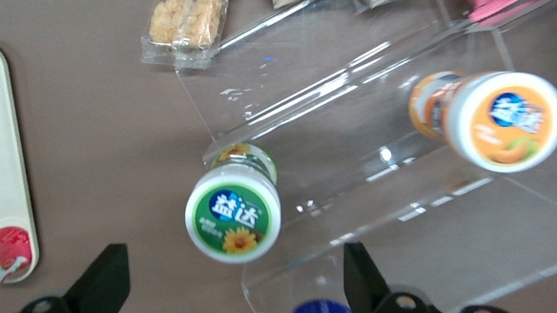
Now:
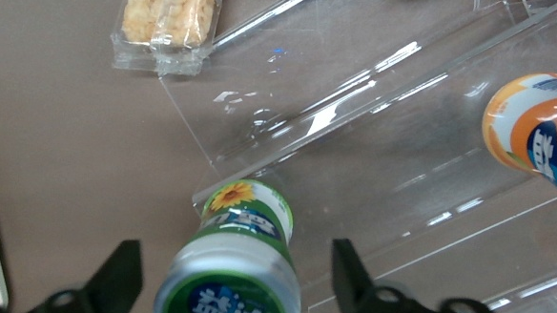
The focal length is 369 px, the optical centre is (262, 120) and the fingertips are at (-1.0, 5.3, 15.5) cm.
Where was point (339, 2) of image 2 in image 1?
[314, 18]
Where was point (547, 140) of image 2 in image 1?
[439, 110]
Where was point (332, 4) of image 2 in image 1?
[309, 19]
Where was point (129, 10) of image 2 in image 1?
[155, 18]
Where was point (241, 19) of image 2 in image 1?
[240, 28]
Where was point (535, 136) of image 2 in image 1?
[433, 109]
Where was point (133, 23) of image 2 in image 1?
[158, 29]
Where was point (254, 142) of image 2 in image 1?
[247, 123]
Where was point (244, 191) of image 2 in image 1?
[242, 149]
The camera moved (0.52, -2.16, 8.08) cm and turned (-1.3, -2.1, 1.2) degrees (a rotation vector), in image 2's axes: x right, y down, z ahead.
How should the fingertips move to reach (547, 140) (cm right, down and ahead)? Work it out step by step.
In image 1: (439, 110)
Lens distortion: small
Without the rotation = (439, 110) rotated by (1.3, 2.1, -1.2) degrees = (456, 97)
Disparity in x = 456 - 547 = -91 px
Pixels from centre = 456 - 262 = 194 px
Depth = (focal length * move right - pixels from centre * move ahead) / disparity = (369 * 0.52 - 194 * 8.08) / (-91) = (191.88 - 1567.52) / (-91) = -1375.64 / (-91) = 15.1 cm
Right of the camera ≈ 11.8 cm
Down from the camera ≈ 0.8 cm
Offset = (right, down, depth) - fingertips = (11.8, 0.8, 15.1) - (-1.0, 5.3, 15.5) = (12.8, -4.5, -0.4) cm
Between the fingers? no
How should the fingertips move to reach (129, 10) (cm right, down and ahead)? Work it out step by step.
In image 1: (155, 18)
Lens distortion: small
Without the rotation = (155, 18) rotated by (1.3, 2.1, -1.2) degrees = (167, 12)
Disparity in x = 167 - 129 = 38 px
Pixels from centre = 167 - 262 = -95 px
Depth = (focal length * move right - pixels from centre * move ahead) / disparity = (369 * 0.52 - (-95) * 8.08) / 38 = (191.88 - (-767.6)) / 38 = 959.48 / 38 = 25.2 cm
Right of the camera ≈ -9.2 cm
Down from the camera ≈ -7.7 cm
Offset = (right, down, depth) - fingertips = (-9.2, -7.7, 25.2) - (-1.0, 5.3, 15.5) = (-8.2, -13.0, 9.7) cm
Between the fingers? no
